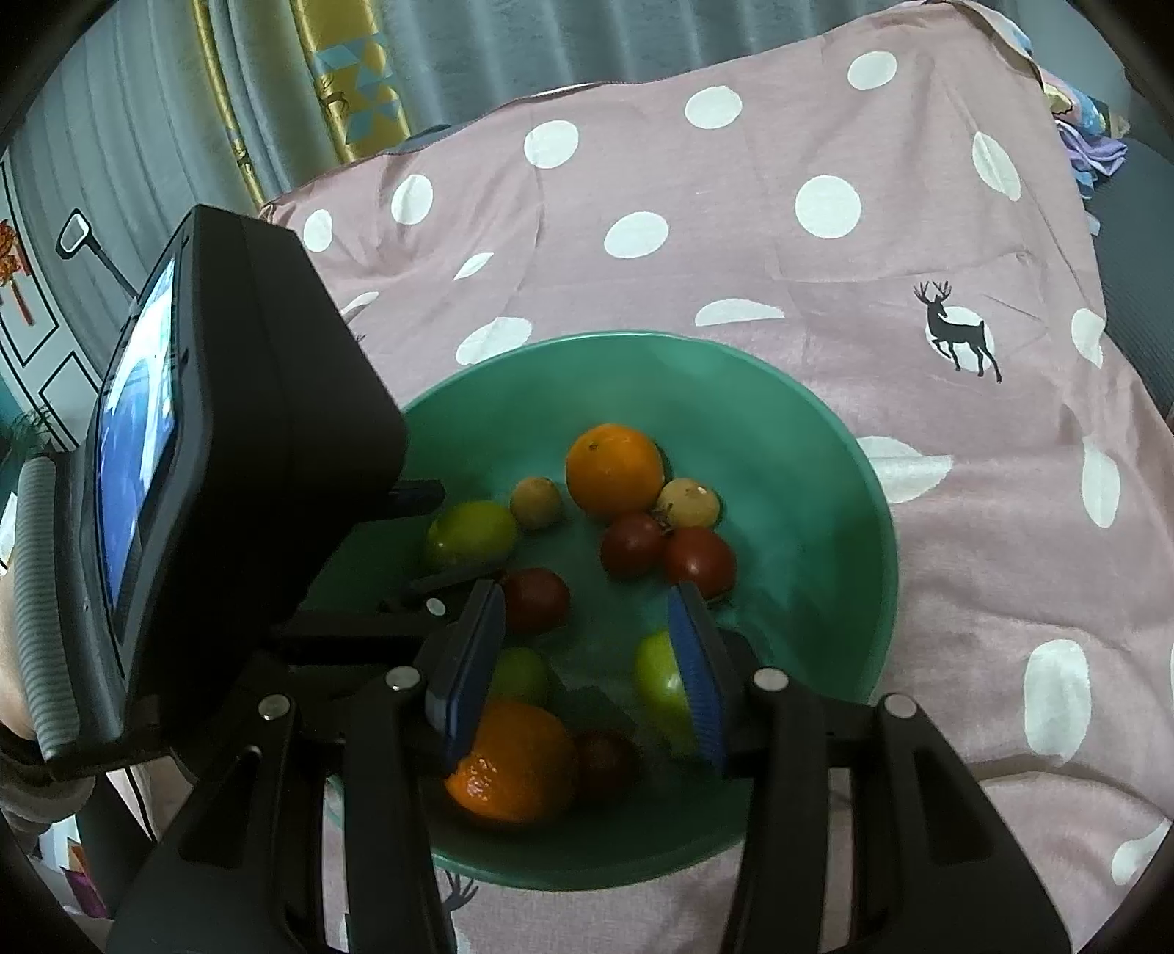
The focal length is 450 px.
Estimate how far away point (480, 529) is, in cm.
19.2
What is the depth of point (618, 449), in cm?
19.8
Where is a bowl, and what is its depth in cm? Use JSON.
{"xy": [805, 511], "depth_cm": 15.7}
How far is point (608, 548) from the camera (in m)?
0.190
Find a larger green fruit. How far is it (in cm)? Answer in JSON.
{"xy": [478, 531], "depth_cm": 19.2}
